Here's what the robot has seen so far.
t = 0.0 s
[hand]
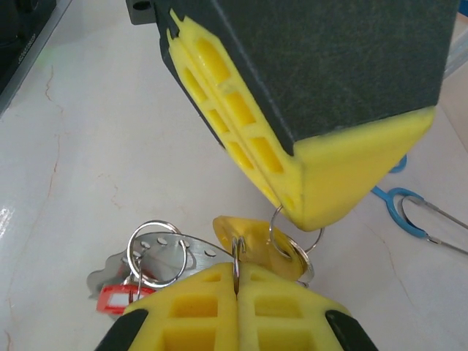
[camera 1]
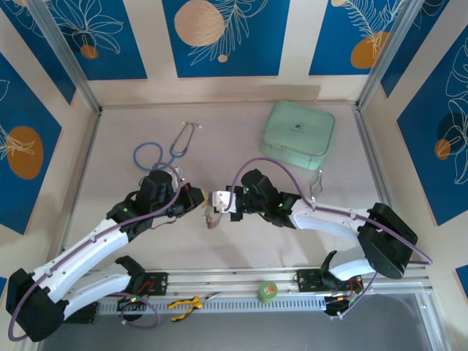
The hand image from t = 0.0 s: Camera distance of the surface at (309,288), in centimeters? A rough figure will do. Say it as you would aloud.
Twenty-seven centimetres.
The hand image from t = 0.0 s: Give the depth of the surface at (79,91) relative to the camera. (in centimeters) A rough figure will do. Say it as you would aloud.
Twenty-nine centimetres.
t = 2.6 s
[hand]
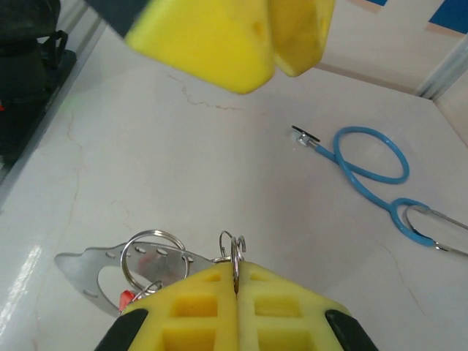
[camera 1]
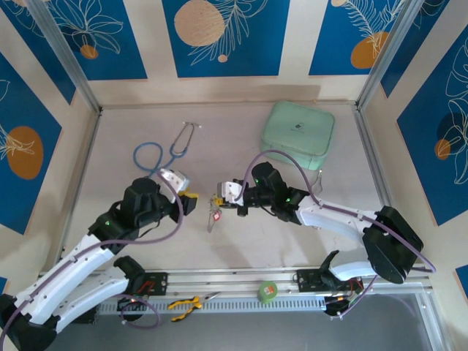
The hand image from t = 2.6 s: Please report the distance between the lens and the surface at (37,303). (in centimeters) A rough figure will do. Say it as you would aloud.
Twenty-one centimetres.
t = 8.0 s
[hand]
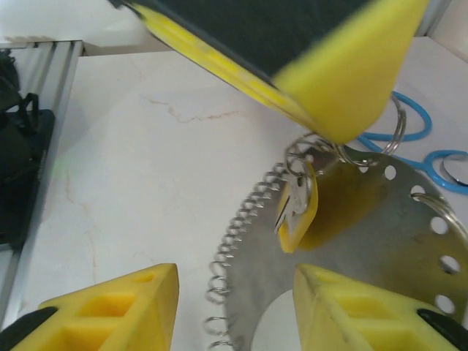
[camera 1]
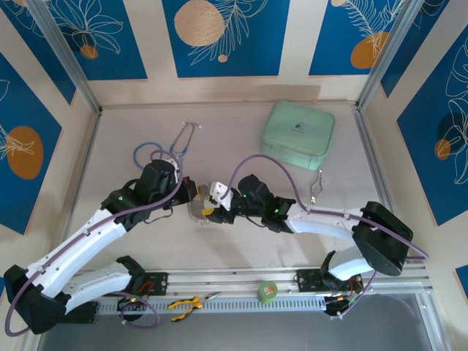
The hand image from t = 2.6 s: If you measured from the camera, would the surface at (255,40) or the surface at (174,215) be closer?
The surface at (255,40).
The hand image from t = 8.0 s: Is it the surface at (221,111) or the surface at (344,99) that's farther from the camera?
The surface at (221,111).
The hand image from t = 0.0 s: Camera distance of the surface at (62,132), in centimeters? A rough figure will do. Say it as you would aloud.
Twenty-six centimetres.
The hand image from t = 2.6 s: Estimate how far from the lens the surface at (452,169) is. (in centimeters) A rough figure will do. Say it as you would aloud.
Fifty centimetres.
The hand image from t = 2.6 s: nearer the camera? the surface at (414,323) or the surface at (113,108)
The surface at (414,323).
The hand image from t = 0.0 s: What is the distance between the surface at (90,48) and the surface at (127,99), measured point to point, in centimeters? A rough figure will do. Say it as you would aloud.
Eight centimetres.
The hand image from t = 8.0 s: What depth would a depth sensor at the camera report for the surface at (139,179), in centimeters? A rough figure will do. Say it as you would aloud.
Thirty-two centimetres.
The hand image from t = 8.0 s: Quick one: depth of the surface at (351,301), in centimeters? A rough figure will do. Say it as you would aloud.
Seven centimetres.
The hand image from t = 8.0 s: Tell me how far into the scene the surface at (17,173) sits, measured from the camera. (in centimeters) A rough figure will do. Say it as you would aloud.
Twenty-nine centimetres.
